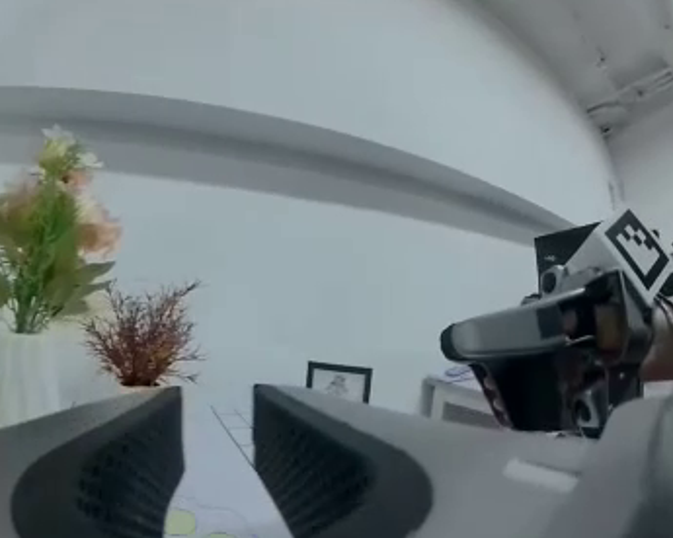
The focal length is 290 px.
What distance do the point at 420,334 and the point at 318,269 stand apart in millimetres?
485

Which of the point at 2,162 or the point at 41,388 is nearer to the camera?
the point at 41,388

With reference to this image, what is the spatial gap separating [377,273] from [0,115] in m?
1.29

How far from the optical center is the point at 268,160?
2.786 ft

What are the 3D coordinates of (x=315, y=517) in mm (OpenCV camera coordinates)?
(-1, 81, 84)

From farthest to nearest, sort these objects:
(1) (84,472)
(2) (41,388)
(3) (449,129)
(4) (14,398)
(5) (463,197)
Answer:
(5) (463,197), (3) (449,129), (2) (41,388), (4) (14,398), (1) (84,472)

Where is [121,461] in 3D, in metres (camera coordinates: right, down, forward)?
(-0.056, 0.059, 0.061)

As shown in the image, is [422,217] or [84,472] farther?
[422,217]

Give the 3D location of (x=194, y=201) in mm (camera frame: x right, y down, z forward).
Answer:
(-374, -184, 712)

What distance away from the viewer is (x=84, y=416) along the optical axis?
0.07m

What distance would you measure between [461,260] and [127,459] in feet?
4.52

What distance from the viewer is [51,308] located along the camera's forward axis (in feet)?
0.52

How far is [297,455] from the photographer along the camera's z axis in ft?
0.31

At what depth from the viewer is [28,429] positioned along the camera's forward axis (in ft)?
0.15

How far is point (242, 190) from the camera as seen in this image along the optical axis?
795mm

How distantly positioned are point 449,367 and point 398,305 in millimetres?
390

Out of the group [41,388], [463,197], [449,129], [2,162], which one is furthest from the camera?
[463,197]

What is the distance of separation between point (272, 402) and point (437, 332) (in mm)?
1178

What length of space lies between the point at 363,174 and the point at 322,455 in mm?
1046

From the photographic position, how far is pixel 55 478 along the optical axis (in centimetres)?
3.7

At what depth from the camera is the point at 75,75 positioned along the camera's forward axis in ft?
1.38

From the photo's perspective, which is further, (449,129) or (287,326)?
(449,129)

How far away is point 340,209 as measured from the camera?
3.201ft
